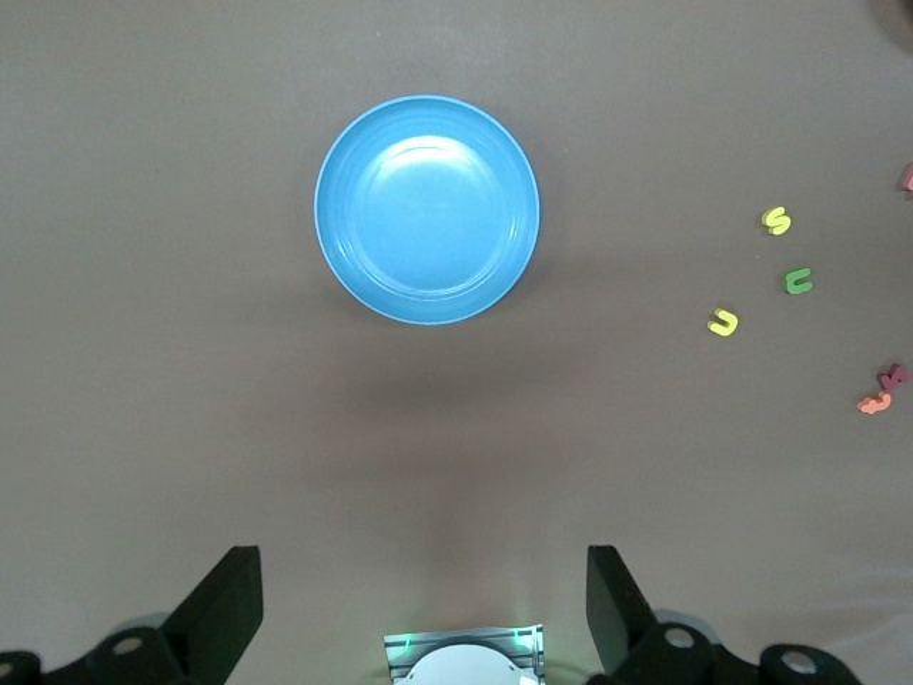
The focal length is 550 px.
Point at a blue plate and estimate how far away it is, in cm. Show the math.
Position in the image: (425, 199)
Edge pixels: (427, 96), (427, 323)
Apparent span = 323 − 96 = 227 px
Physical span ≈ 19.5 cm
Depth = focal length × physical span / apparent span = 550 × 19.5 / 227 = 47.2 cm
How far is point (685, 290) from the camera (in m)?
0.54
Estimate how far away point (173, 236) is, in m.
0.51
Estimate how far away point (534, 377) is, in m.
0.56
